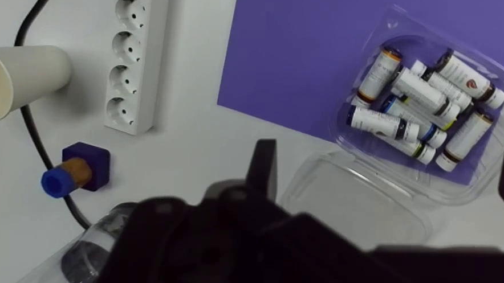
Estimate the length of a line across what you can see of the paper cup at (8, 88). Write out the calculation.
Physical size: about 7.8 cm
Edges: (8, 46), (9, 112)
Apparent size = sqrt((9 - 8)^2 + (112 - 46)^2) = 66 px
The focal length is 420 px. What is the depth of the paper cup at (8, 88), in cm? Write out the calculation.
Depth = focal length * physical size / apparent size = 420 * 7.8 / 66 = 49.6 cm
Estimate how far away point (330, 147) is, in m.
0.525
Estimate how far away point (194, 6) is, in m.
0.509
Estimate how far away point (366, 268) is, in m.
0.080
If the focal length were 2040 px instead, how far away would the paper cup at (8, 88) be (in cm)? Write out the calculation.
Depth = focal length * physical size / apparent size = 2040 * 7.8 / 66 = 241.1 cm
